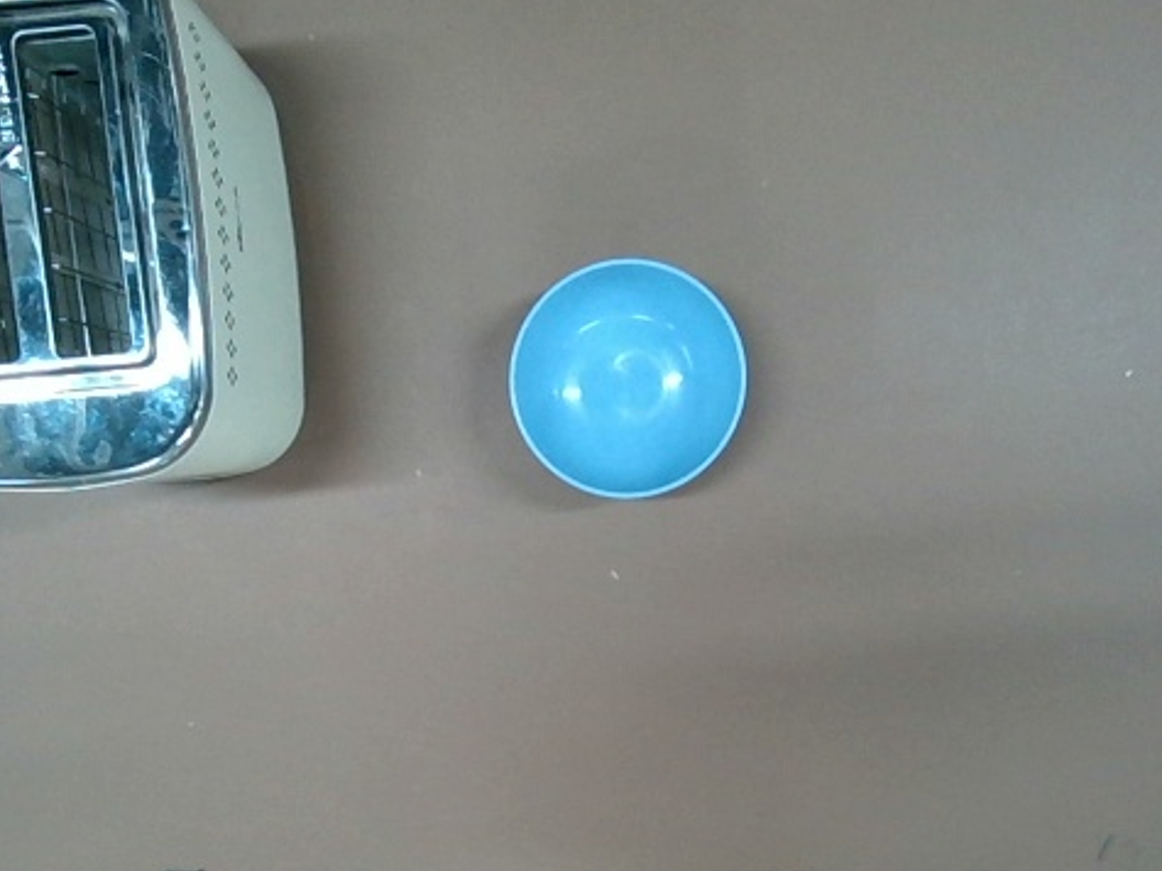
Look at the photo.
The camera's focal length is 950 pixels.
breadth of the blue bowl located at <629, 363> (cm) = 14
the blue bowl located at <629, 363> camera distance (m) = 0.58
